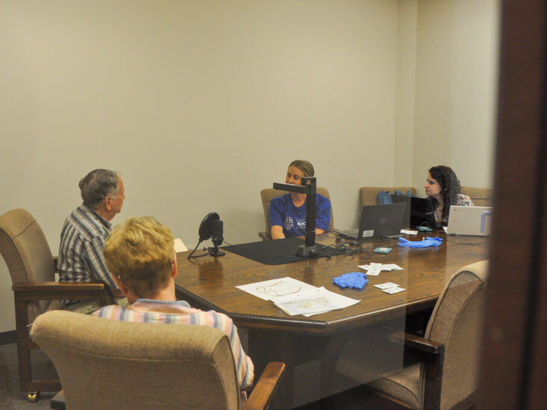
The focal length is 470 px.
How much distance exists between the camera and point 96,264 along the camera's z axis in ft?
7.17

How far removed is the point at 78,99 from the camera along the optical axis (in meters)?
3.04

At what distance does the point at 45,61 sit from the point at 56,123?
0.39m

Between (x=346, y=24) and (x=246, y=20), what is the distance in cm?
104

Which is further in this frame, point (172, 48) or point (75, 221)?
point (172, 48)

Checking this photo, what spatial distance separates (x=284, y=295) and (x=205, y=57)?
234 cm

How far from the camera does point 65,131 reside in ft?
9.90

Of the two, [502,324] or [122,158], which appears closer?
[502,324]

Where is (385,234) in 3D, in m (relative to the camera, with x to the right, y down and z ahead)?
(0.65, 0.17, 2.71)

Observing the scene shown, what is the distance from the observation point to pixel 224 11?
3538 mm

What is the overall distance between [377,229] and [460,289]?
5.16 ft

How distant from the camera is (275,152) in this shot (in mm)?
3912

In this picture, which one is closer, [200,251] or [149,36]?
[200,251]

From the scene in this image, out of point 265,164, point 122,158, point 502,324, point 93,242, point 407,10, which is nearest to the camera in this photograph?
point 502,324

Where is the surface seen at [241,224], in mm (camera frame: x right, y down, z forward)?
(-264, 161, 3786)

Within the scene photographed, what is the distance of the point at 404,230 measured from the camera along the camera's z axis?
2.89m

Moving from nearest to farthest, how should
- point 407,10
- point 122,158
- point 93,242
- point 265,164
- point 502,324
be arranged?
point 502,324
point 407,10
point 93,242
point 122,158
point 265,164

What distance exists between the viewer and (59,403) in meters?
1.29

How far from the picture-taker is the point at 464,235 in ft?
4.65

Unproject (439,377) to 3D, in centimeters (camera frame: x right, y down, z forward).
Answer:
(53, 55, 148)

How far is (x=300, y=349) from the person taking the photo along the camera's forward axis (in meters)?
1.94

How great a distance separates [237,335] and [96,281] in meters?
1.24

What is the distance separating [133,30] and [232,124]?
97 cm
